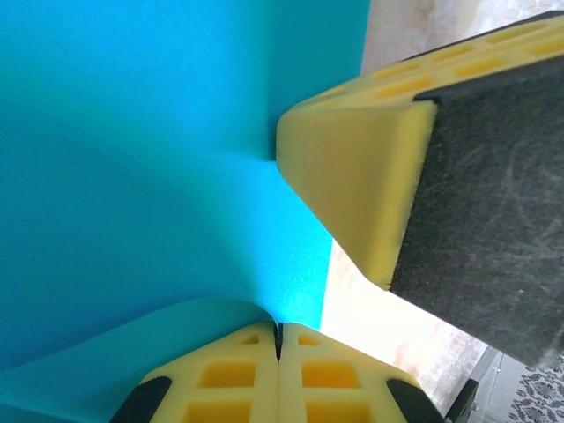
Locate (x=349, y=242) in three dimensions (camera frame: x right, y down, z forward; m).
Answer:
(0.015, 0.006, 0.069)

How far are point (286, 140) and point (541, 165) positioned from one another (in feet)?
0.157

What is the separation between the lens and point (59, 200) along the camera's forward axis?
0.182 ft

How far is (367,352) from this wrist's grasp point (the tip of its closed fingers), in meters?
0.090

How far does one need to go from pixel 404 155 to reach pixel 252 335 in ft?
0.175

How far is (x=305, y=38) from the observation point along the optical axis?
0.082 meters

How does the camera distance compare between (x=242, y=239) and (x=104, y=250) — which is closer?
(x=104, y=250)

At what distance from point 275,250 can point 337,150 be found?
3.8cm

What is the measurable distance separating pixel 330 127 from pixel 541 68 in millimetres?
32

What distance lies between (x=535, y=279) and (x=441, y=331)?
0.230 meters

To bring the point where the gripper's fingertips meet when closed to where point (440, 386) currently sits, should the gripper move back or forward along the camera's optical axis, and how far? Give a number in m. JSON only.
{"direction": "forward", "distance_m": 0.216}

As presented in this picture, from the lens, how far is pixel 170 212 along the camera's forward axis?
7.0 cm

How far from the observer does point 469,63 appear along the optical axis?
62 millimetres

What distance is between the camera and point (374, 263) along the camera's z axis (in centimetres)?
6.5

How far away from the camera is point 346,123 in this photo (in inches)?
2.42

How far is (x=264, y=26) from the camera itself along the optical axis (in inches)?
2.89

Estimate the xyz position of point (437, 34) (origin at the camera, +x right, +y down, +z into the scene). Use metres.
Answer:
(0.061, -0.068, 0.130)

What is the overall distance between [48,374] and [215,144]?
0.053 meters

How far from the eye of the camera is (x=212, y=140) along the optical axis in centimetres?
7.2

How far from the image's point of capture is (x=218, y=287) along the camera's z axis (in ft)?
0.273

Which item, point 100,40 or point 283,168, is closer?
point 100,40

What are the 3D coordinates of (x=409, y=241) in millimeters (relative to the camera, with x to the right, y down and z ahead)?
(23, 5, 60)

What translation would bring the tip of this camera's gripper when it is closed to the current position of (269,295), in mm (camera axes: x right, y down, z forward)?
(-3, -12, 3)

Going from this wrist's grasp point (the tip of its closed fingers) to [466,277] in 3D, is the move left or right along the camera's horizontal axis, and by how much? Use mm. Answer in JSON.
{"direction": "right", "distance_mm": 32}
